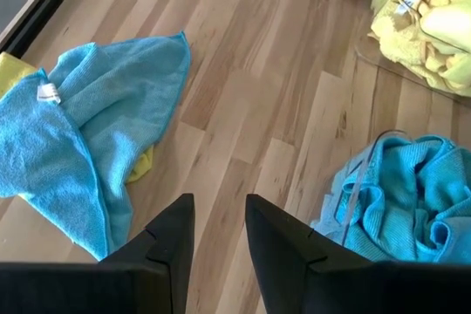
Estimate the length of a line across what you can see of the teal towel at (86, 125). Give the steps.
True span ≈ 17.0 cm
Edge pixels: (4, 95), (146, 148)
Span in the image = √((146 - 4)² + (148 - 95)²) = 152 px
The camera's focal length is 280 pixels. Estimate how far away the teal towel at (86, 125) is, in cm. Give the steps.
Depth = focal length · true span / span in the image = 280 · 17.0 / 152 = 31.3 cm
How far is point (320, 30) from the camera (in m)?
0.467
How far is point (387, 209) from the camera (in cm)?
28.7
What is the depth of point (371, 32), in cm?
47.7
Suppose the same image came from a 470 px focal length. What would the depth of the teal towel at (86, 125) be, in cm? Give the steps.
Depth = focal length · true span / span in the image = 470 · 17.0 / 152 = 52.6 cm
